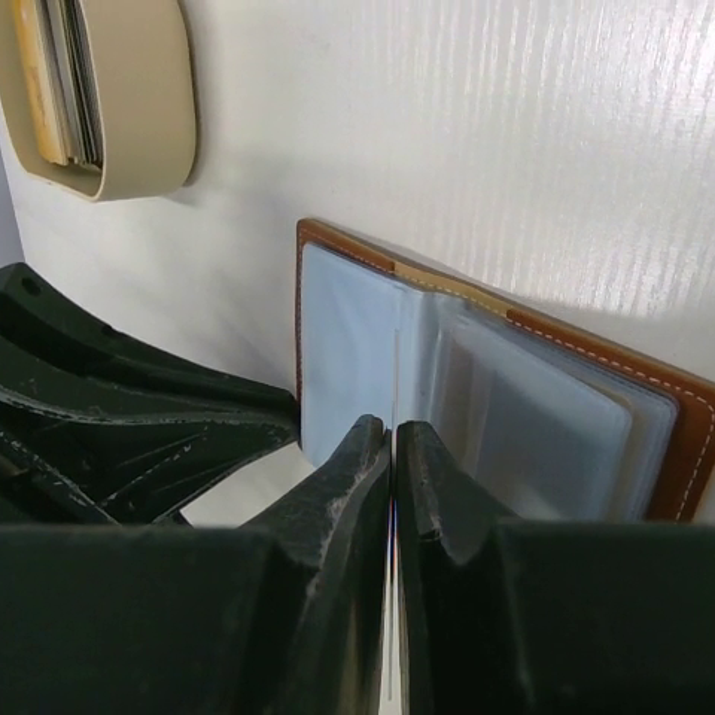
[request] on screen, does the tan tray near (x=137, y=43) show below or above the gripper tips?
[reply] above
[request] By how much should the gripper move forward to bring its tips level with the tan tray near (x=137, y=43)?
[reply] approximately 15.1 centimeters
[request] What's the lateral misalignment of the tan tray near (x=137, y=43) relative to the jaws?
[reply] 10.4 centimeters left
